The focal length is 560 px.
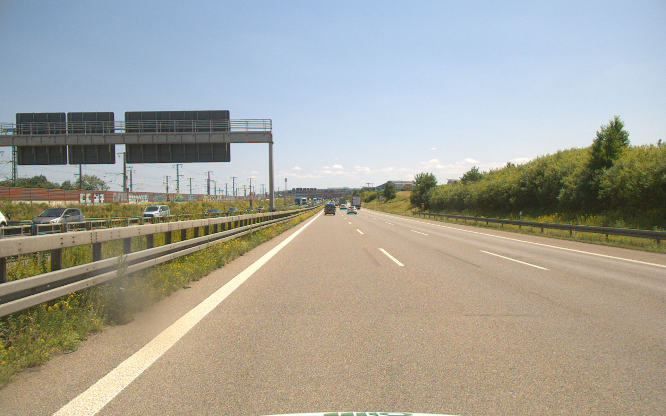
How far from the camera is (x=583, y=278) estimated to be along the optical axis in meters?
12.7

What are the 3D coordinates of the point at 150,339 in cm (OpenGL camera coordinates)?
(-220, -150, -653)

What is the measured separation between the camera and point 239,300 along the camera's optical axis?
931 cm

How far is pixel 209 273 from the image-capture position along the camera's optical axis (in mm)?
12514

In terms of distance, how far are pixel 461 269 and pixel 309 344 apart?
877cm

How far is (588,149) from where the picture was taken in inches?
2331

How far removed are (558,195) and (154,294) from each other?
51349mm

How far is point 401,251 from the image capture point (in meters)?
20.0

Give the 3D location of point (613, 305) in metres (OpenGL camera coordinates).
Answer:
(4.51, -1.58, -9.20)

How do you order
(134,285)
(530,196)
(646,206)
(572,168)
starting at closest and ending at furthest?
(134,285) < (646,206) < (572,168) < (530,196)

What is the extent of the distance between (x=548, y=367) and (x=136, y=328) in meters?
4.90

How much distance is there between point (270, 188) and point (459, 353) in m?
42.0

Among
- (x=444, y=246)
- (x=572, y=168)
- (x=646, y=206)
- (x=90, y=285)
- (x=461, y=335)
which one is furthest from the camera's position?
(x=572, y=168)

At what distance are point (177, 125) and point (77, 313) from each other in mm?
42280

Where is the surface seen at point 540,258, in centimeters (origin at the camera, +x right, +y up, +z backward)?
(651, -164, -1805)

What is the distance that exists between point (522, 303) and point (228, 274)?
262 inches

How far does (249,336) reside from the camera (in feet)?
22.2

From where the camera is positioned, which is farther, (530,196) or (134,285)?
(530,196)

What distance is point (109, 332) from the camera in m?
6.87

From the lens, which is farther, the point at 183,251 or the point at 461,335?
the point at 183,251

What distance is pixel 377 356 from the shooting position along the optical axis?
593 centimetres

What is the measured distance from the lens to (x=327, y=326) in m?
7.28

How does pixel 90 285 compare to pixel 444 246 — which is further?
pixel 444 246
